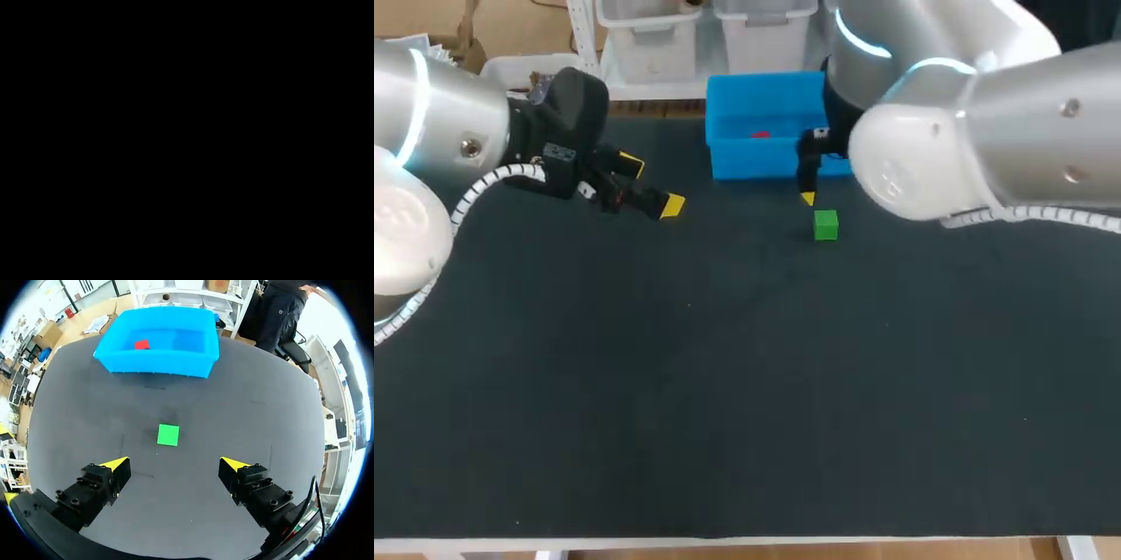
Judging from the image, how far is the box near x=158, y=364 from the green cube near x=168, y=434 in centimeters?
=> 12.2 cm
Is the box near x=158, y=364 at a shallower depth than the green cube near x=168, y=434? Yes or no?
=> no
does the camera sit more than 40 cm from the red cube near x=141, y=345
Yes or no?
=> no
